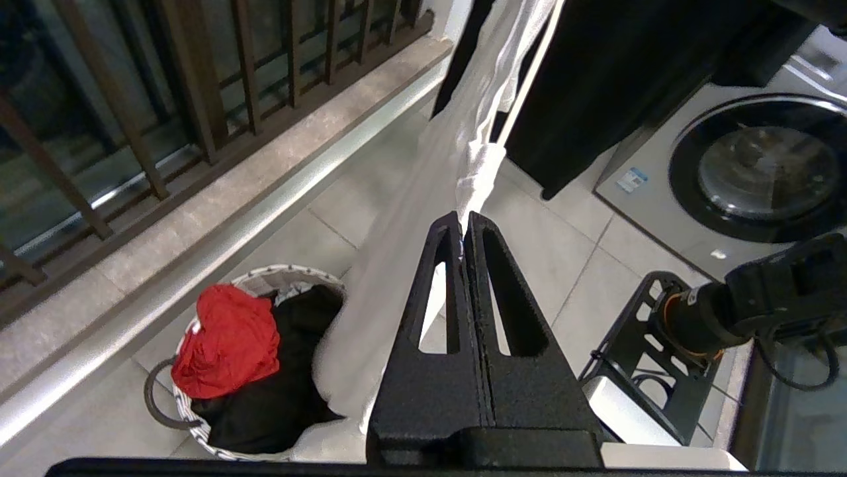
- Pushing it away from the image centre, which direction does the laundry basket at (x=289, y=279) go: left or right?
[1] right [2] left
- 2
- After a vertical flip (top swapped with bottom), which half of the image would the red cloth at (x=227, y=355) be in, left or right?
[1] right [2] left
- 2
